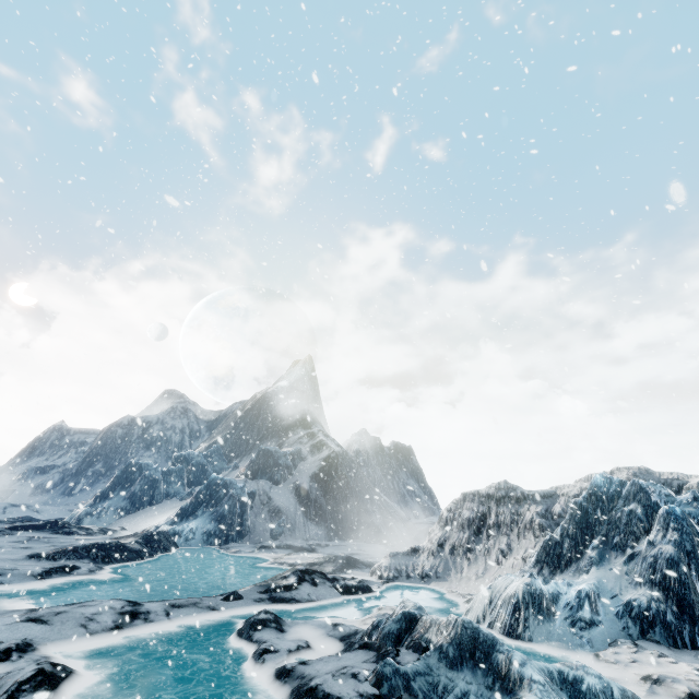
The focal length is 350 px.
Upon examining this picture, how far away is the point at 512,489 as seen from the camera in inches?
812

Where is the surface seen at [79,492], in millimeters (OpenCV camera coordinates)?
(-54334, 28649, 70250)

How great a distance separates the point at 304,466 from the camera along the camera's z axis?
149ft

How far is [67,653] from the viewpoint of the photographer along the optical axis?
7.76 meters

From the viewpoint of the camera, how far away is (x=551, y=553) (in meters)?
14.3

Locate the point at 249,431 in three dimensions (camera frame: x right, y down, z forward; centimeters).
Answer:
(-1679, 1385, 5872)

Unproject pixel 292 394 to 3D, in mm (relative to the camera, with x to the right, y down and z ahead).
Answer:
(-11013, 8705, 67125)

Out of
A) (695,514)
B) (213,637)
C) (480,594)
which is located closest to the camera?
(213,637)

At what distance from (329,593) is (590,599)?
8.92 metres

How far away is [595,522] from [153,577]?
66.4 feet

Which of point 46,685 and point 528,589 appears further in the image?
point 528,589

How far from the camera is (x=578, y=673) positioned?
20.3ft

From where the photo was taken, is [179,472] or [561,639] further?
[179,472]

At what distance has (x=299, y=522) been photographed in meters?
35.7

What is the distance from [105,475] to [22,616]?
8082 cm

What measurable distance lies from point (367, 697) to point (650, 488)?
51.8 feet

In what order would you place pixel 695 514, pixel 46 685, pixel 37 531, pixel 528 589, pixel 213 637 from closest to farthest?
pixel 46 685
pixel 213 637
pixel 528 589
pixel 695 514
pixel 37 531

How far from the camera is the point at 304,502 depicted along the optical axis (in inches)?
1515

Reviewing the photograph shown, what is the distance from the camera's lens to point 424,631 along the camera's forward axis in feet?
24.2

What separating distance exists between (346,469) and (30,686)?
131ft

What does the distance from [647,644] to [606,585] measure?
2285 millimetres

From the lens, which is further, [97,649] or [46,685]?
[97,649]

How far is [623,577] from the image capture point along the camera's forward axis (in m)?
11.9
